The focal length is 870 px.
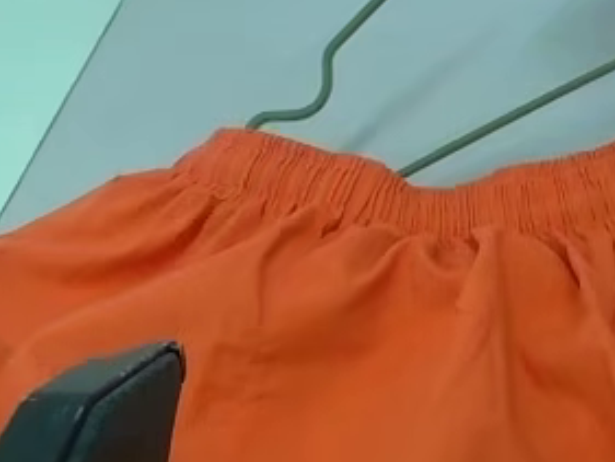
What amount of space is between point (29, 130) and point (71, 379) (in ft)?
1.40

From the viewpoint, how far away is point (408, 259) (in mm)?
298

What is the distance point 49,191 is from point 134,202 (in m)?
0.12

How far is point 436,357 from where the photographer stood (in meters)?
0.27

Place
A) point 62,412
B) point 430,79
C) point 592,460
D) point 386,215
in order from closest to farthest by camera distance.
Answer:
point 62,412, point 592,460, point 386,215, point 430,79

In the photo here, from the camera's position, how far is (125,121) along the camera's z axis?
468 millimetres

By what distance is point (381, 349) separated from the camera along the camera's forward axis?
0.28 meters

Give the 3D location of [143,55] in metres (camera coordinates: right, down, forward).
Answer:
(-0.092, -0.099, 0.517)

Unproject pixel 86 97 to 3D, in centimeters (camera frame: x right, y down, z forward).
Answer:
(-12.1, -7.3, 49.9)

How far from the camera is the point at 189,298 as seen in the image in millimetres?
294

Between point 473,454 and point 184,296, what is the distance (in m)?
0.11

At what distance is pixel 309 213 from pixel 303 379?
0.222ft

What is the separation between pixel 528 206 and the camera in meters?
0.30

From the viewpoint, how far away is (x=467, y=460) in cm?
24.1

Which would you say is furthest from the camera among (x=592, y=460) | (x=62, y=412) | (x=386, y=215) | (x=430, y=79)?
(x=430, y=79)

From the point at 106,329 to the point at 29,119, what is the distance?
23.9 centimetres

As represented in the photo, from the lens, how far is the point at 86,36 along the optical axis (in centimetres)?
55.4

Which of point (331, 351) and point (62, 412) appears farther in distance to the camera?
point (331, 351)

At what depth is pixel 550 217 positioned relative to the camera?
298 mm

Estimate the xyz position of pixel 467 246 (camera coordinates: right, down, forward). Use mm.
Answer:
(56, 5, 300)

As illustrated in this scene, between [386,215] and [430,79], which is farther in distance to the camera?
[430,79]

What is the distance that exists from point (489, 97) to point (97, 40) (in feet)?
0.85

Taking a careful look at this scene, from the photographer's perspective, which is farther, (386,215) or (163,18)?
(163,18)
